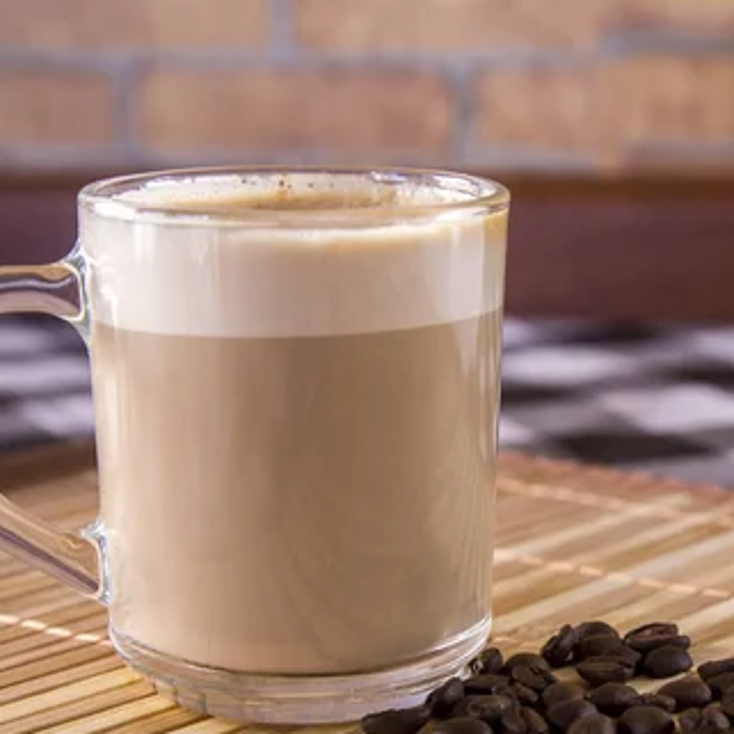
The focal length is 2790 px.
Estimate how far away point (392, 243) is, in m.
0.510
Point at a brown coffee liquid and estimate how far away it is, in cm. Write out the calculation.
Pixel: (300, 492)
Edge pixels: (104, 501), (492, 483)
Apparent size = √((492 - 104)² + (501 - 483)²) = 388 px
True size ≈ 7.2 cm
Distance = focal length · true size / apparent size = 2790 · 7.2 / 388 = 51.8 cm
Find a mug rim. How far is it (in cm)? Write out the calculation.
Pixel: (357, 216)
Edge pixels: (78, 197), (508, 197)
Apparent size = 508 - 78 = 430 px
True size ≈ 8.1 cm
Distance = focal length · true size / apparent size = 2790 · 8.1 / 430 = 52.6 cm
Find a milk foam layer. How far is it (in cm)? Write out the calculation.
Pixel: (293, 268)
Edge pixels: (88, 268), (504, 264)
Apparent size = √((504 - 88)² + (268 - 264)²) = 416 px
True size ≈ 7.6 cm
Distance = focal length · true size / apparent size = 2790 · 7.6 / 416 = 51.0 cm
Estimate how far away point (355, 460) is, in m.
0.516
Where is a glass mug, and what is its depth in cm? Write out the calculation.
Pixel: (264, 428)
Edge pixels: (177, 172), (364, 712)
Apparent size = √((364 - 177)² + (712 - 172)²) = 571 px
True size ≈ 10.6 cm
Distance = focal length · true size / apparent size = 2790 · 10.6 / 571 = 51.8 cm
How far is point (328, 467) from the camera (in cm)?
51.4
